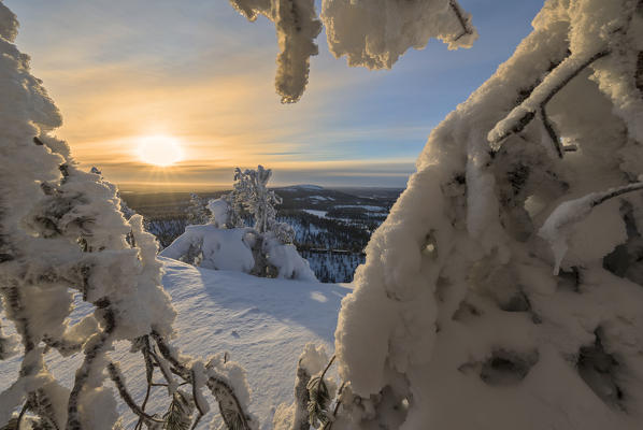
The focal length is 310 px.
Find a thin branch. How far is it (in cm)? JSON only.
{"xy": [542, 104], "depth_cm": 92.0}
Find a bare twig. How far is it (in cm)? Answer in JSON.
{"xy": [127, 395], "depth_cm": 106.2}
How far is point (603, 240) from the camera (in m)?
0.97
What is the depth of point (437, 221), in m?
1.03
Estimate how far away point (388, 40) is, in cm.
94.6
